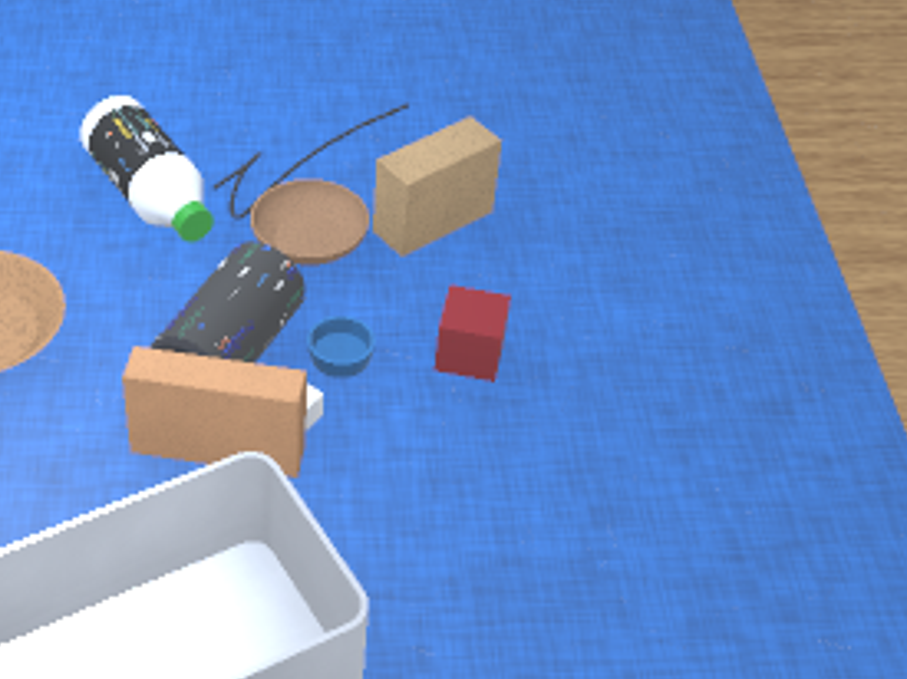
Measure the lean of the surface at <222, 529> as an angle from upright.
0 degrees.
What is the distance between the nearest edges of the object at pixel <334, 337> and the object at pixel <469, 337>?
4.5cm.
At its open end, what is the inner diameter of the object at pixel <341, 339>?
4.5cm.
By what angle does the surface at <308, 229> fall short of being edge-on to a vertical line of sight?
88 degrees.
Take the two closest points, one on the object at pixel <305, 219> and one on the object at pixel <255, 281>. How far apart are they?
3.4cm.
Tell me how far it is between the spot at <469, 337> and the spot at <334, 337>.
10.8cm.
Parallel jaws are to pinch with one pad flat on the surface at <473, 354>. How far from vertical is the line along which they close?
90 degrees.
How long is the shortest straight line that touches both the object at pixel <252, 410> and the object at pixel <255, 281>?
1.0cm.
